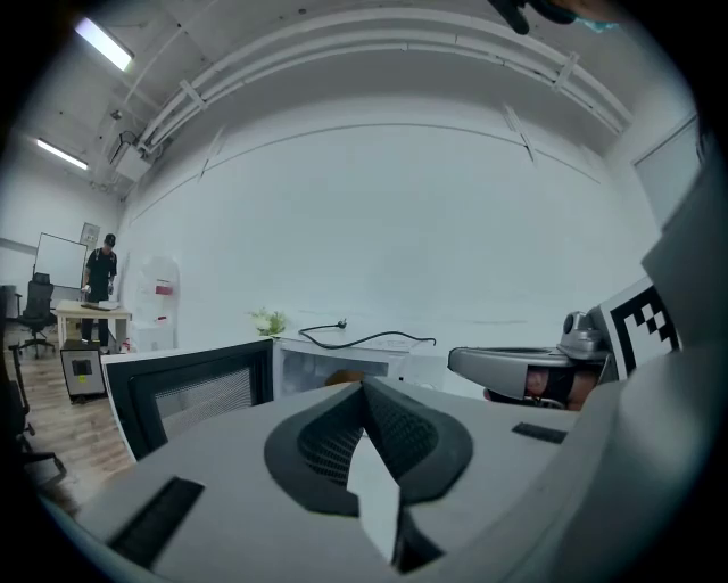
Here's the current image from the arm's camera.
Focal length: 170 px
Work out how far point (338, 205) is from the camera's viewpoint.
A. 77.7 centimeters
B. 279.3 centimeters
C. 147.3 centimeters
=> A. 77.7 centimeters
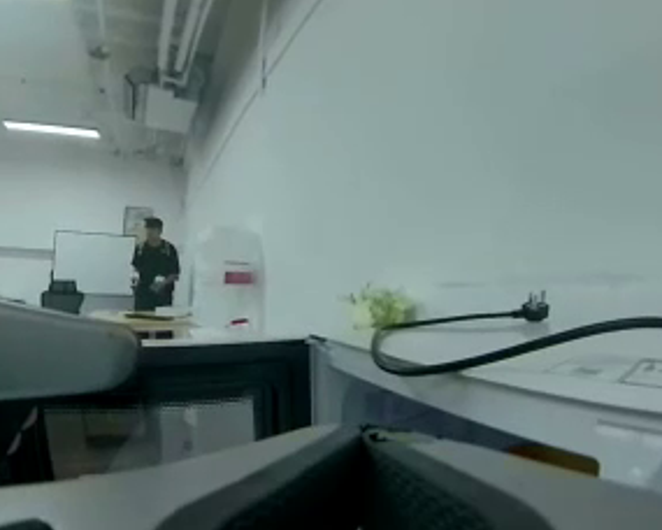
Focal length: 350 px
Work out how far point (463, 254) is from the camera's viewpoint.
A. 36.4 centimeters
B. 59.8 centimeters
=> B. 59.8 centimeters
